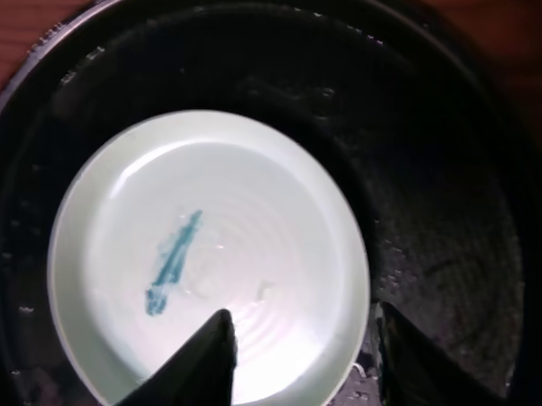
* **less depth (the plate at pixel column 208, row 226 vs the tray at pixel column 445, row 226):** The tray
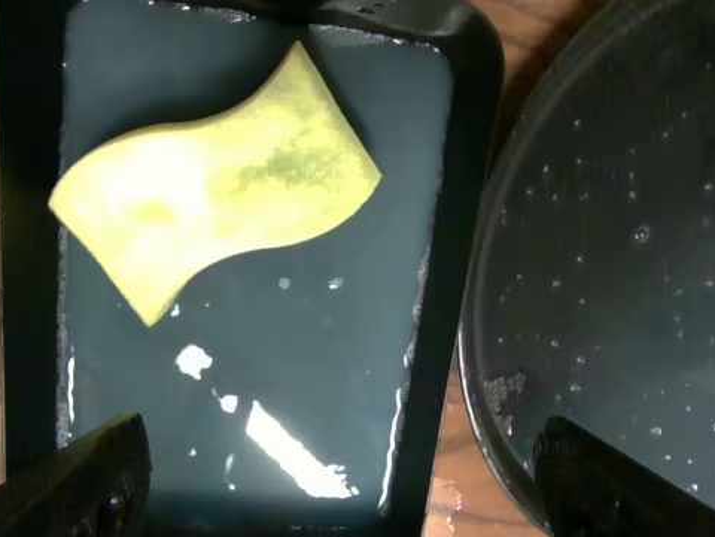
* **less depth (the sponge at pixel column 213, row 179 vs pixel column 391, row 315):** The sponge at pixel column 213, row 179
